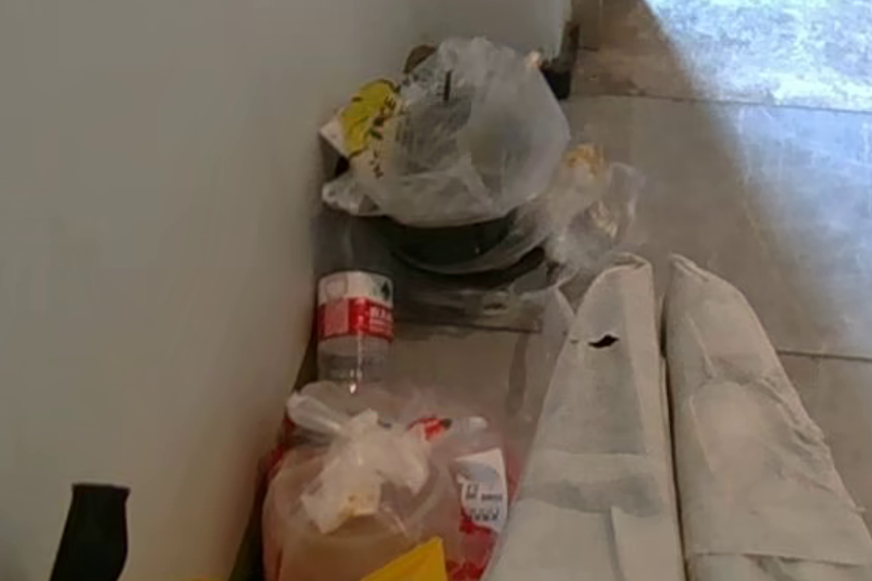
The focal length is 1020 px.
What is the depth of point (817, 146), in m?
1.145
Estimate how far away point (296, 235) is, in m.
0.830
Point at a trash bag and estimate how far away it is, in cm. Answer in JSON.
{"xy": [451, 137], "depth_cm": 85.3}
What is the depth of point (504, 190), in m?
0.816
